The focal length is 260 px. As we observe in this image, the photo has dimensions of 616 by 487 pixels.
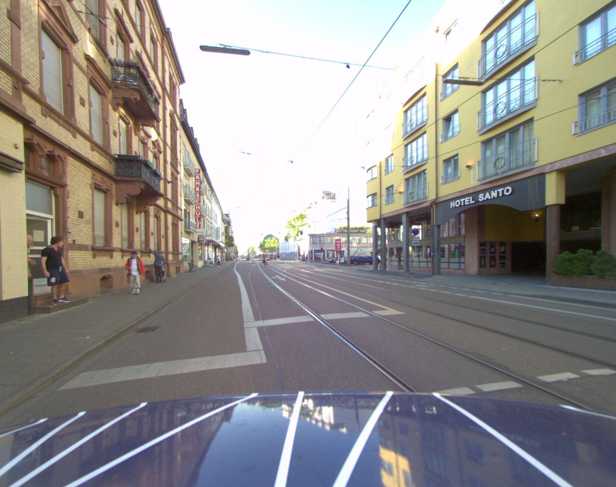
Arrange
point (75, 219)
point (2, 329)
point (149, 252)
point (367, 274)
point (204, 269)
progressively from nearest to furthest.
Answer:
1. point (2, 329)
2. point (75, 219)
3. point (149, 252)
4. point (367, 274)
5. point (204, 269)

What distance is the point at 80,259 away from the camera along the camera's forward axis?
822 centimetres

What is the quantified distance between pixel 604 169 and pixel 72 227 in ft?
66.0

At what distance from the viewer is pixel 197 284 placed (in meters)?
15.2

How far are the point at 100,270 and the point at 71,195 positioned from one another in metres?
2.85

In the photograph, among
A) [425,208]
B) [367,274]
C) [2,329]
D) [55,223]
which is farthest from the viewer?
[367,274]

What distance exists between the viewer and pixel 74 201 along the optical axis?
8.08 m

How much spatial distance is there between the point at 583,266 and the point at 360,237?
2056 inches

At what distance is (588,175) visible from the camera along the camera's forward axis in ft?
40.8

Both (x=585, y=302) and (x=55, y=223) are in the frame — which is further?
(x=585, y=302)

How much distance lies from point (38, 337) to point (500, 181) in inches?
715

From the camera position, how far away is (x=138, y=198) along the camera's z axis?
12759 millimetres

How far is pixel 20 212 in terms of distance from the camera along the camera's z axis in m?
5.79

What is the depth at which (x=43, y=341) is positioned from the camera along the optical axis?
4785 mm

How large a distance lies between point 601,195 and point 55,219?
21781 mm

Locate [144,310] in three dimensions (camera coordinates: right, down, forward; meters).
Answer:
(-5.07, 2.08, 7.84)

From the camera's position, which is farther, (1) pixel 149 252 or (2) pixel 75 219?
(1) pixel 149 252

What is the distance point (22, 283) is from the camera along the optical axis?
572 centimetres

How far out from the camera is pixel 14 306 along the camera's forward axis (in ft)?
17.9

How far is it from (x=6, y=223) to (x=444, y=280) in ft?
61.0

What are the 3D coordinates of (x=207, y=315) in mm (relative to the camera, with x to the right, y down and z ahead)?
(-2987, 2136, 7536)

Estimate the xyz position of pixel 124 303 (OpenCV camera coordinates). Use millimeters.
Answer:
(-6301, 2048, 8685)

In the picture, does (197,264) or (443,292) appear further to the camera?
(197,264)
